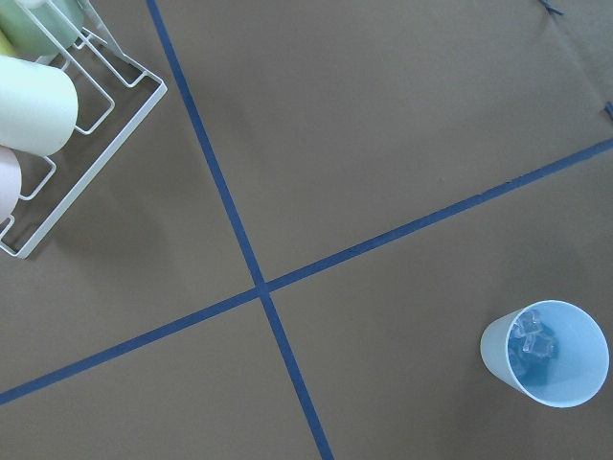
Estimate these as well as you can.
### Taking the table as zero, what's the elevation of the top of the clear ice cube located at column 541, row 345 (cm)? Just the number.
2.9

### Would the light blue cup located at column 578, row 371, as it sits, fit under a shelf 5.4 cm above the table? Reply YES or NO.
NO.

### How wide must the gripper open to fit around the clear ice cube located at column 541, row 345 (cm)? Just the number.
2.6

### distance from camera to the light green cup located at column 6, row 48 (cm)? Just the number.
34.5

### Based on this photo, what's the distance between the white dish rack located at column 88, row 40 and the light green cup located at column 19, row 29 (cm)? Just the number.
12.9

